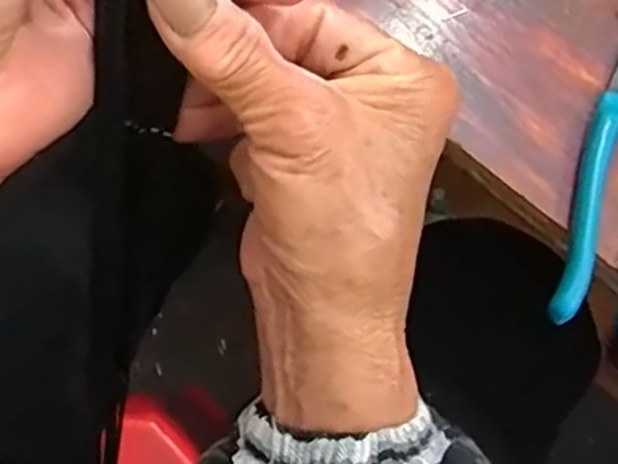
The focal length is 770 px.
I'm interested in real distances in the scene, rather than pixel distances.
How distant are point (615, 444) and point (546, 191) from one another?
0.873 m

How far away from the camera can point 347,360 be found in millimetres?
224

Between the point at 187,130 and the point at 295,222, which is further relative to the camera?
the point at 187,130

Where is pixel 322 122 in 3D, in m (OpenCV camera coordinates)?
(0.004, -0.030, 0.210)

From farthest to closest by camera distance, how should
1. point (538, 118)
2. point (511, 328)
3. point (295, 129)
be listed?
point (511, 328) → point (538, 118) → point (295, 129)

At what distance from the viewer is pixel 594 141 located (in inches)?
12.38

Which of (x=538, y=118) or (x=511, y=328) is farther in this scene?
(x=511, y=328)

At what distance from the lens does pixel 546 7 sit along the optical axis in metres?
0.344

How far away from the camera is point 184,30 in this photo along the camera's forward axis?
0.695 feet

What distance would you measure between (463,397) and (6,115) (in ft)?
1.187

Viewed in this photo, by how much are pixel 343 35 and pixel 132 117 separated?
0.243ft

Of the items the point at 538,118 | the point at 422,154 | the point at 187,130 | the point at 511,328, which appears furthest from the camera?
the point at 511,328

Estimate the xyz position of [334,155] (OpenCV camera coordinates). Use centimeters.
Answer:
(0.7, -2.1, 21.1)

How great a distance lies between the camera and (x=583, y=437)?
3.436ft

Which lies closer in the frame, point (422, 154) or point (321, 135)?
point (321, 135)

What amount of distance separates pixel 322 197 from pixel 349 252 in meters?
0.017

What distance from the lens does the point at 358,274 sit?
216mm

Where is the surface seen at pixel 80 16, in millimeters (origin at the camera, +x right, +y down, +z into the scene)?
(-70, -66, 234)

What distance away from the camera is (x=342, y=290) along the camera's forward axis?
21.8cm

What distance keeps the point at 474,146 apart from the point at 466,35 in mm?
53

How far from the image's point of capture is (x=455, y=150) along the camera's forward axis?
32.6 centimetres

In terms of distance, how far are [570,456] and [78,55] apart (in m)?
0.991

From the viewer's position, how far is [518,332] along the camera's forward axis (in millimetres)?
480
